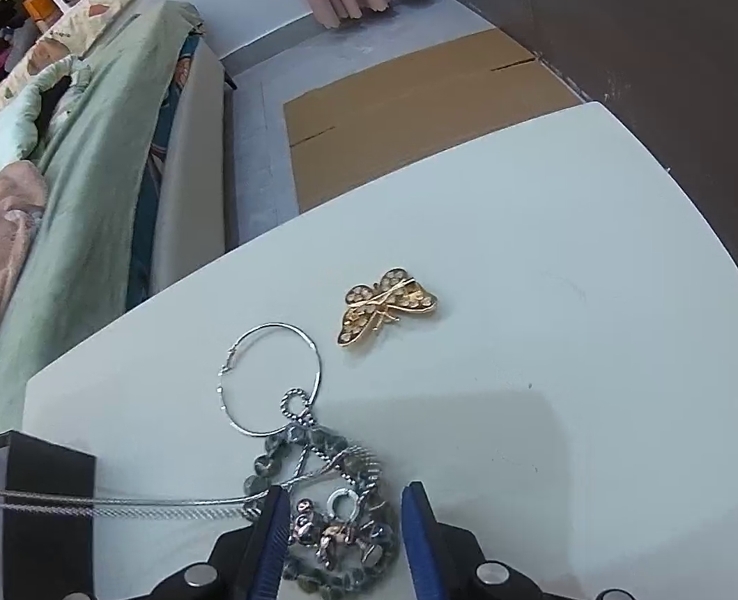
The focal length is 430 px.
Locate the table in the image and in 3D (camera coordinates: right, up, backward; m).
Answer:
(587, 339), at (0.080, -0.011, -0.141)

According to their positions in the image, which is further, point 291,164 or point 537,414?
point 291,164

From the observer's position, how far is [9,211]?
0.416 meters

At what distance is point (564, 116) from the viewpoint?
7.66 inches

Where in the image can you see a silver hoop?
(274, 380)

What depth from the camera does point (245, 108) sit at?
1281 millimetres

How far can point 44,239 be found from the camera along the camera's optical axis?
40.8 centimetres

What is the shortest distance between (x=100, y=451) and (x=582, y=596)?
24.9 centimetres

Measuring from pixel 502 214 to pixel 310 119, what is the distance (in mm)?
1041

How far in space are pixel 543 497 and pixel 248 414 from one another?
12.5 cm

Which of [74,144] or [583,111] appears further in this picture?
[74,144]

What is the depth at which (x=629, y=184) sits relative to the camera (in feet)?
0.536

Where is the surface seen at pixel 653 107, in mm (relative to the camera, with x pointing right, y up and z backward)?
(487, 361, -570)

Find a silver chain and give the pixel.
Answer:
(100, 505)

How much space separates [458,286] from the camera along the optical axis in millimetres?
171

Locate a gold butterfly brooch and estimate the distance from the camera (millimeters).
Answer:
(389, 311), 173 millimeters

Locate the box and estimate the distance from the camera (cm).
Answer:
(16, 534), 12.9 cm

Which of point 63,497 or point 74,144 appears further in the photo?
point 74,144

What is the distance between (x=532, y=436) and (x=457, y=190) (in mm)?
115

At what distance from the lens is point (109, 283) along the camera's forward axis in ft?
1.420

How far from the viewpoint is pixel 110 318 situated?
0.412 metres

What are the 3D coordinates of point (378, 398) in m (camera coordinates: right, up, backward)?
(0.004, -0.037, -0.160)
